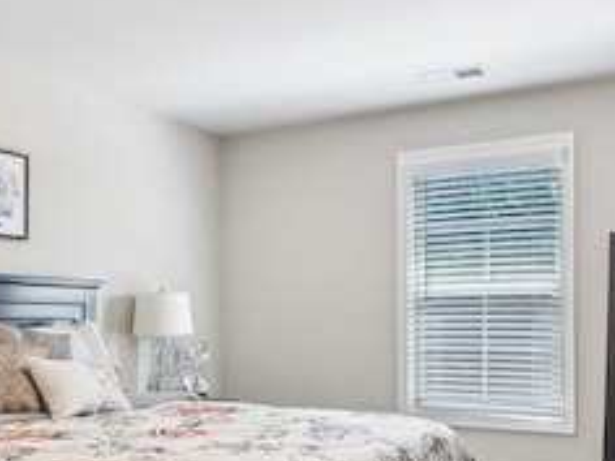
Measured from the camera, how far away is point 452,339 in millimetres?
4556

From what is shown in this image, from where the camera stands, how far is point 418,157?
4.70 meters

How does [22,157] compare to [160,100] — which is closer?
[22,157]

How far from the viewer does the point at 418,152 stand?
4701 millimetres

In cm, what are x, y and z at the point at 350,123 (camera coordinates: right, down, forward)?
(27, -65, 496)

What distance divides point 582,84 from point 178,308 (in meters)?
2.52

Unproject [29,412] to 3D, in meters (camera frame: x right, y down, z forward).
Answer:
(-1.09, 0.72, 2.95)

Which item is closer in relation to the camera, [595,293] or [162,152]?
[595,293]

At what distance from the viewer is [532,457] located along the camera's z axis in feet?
13.8

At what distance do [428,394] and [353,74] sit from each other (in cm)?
191

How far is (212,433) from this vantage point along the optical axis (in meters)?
2.58

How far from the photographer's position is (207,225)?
5212 mm

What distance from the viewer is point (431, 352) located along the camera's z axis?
15.1 feet

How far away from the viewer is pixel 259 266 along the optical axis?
5179 mm

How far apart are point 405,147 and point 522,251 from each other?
95cm

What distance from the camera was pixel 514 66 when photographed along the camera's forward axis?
158 inches

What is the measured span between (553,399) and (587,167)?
127 cm

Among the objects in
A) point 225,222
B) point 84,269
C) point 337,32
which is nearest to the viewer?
point 337,32

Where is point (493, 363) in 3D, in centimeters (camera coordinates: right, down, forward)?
(108, 78, 441)

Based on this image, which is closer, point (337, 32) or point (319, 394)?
point (337, 32)

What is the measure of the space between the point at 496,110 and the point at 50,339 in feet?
9.01

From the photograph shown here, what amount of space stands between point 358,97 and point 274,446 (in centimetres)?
268

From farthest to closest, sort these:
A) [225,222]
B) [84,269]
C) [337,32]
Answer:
[225,222], [84,269], [337,32]
